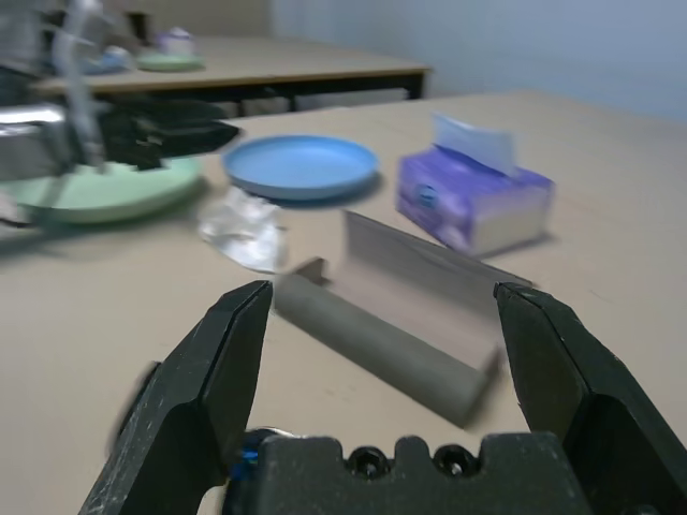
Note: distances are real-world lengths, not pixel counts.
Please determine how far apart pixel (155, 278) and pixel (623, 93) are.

approx. 1.461m

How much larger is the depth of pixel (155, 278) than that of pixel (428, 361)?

approx. 0.094m

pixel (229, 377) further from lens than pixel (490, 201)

nope

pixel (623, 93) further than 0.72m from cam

yep

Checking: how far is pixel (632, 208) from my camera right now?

approx. 0.488m

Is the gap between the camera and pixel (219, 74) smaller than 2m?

yep

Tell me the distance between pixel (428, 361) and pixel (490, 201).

approx. 0.178m

